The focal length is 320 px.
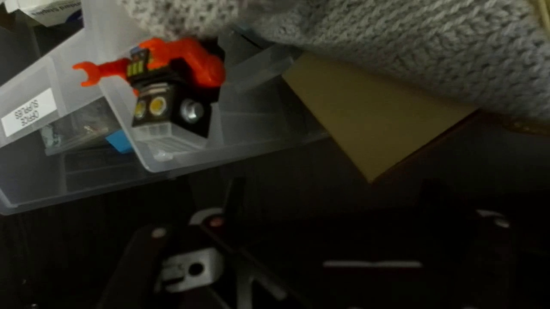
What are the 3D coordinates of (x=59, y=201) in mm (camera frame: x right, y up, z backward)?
(-273, -59, -399)

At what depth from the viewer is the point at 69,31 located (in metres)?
0.42

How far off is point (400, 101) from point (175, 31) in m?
0.14

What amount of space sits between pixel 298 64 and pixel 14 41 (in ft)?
1.27

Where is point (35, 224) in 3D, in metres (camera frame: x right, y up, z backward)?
(-0.290, -0.084, -0.381)

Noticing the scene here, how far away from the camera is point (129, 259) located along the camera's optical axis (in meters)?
0.09

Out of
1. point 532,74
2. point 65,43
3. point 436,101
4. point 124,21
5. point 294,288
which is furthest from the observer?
point 65,43

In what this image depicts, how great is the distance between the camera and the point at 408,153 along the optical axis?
0.20 meters

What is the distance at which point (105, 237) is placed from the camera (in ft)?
1.49

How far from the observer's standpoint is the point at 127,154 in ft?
1.63

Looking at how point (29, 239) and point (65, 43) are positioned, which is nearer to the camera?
point (65, 43)

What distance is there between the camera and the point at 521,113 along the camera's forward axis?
0.15 meters

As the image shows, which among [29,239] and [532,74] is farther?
[29,239]

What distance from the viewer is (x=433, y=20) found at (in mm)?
145

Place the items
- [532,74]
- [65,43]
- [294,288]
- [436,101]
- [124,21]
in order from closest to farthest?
[294,288] → [532,74] → [124,21] → [436,101] → [65,43]

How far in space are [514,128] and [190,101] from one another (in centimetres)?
22.6

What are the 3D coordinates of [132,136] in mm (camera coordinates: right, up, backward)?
(-83, 10, -184)

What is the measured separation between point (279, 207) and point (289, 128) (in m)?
0.19

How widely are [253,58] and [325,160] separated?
0.24 meters

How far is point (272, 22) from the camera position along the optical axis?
17.2cm

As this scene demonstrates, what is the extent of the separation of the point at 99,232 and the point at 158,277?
0.43 meters

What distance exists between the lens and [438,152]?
0.39m

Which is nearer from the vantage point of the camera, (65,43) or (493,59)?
(493,59)
